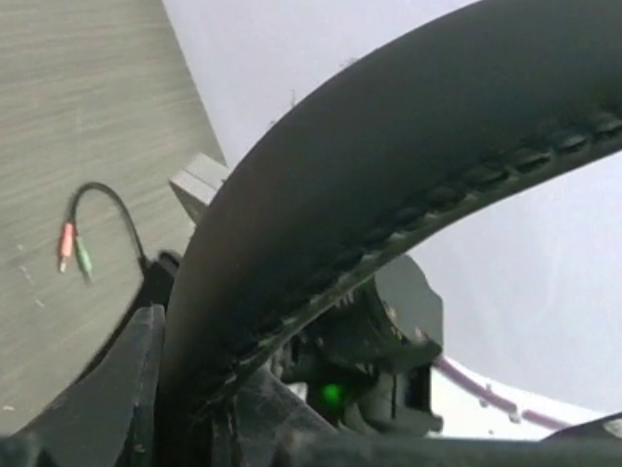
Question: How far away does point (85, 211) sit from the point where this was shot in m?
Answer: 0.650 m

Question: Please give distance of point (248, 215) from point (272, 303). Answer in m.
Answer: 0.012 m

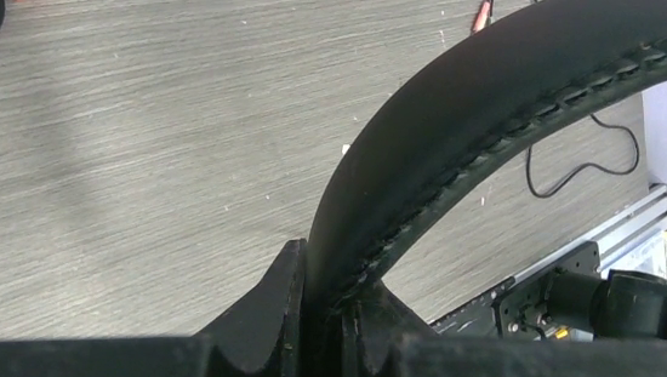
Question: How far away does point (347, 221) sit from the point where this was shot in m?
Answer: 0.087 m

Question: Please give distance of point (41, 101) from point (654, 97). Answer in m.
Answer: 0.761 m

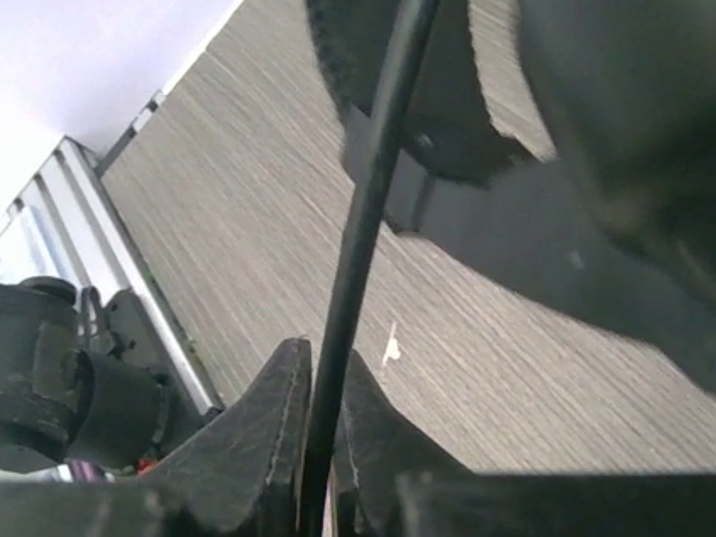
Question: How far away does point (48, 11) sit from the point where this was shot in m?
Answer: 0.578 m

Question: Please give distance of point (171, 38) from point (537, 378). Answer in m.
Answer: 0.464 m

